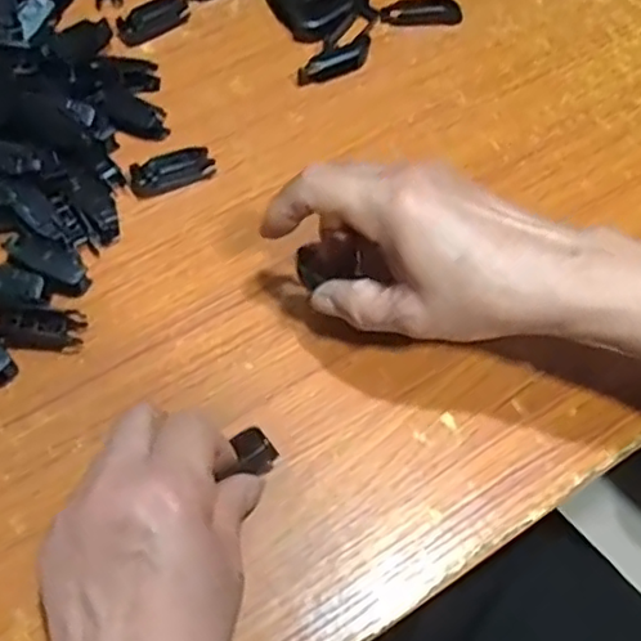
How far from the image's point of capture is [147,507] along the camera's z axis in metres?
0.272

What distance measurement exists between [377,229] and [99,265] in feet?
0.579

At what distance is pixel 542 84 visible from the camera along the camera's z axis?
1.634 ft

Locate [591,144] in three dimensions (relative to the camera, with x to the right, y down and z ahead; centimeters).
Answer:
(17.4, -11.3, 47.9)

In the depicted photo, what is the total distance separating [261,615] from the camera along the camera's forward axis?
1.100 feet

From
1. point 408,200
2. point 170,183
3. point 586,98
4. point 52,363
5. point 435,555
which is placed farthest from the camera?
point 586,98

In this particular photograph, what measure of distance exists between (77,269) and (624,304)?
10.88 inches

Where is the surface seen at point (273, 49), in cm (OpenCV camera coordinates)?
(-3.2, -18.2, 50.3)

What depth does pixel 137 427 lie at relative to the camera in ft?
1.012

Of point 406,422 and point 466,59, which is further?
point 466,59

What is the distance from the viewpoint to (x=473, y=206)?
320mm

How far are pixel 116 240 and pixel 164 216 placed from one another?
0.101 feet

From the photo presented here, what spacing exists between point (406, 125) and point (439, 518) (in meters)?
0.249

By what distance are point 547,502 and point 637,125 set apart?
26.5 centimetres

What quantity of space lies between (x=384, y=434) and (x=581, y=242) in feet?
0.446

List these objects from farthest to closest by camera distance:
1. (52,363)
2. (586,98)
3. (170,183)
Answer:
(586,98)
(170,183)
(52,363)

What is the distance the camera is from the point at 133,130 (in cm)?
45.9

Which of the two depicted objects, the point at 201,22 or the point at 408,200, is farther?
the point at 201,22

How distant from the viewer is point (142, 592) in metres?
0.265

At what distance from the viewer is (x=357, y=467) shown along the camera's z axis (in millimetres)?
372

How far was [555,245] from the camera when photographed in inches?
12.44

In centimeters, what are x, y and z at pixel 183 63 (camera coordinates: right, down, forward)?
(-8.9, -16.8, 48.8)

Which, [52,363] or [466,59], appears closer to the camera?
[52,363]
